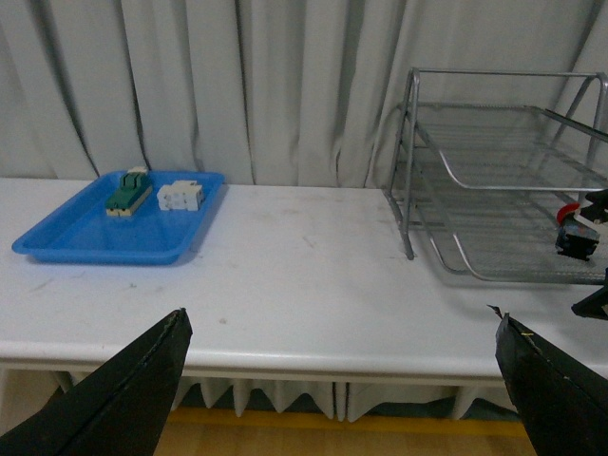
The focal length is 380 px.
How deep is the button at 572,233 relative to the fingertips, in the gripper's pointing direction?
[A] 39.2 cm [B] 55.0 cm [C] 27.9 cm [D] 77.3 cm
[C] 27.9 cm
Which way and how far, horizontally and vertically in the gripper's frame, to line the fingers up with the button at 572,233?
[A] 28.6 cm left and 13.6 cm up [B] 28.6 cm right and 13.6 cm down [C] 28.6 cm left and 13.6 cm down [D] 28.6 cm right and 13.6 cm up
[B] 28.6 cm right and 13.6 cm down
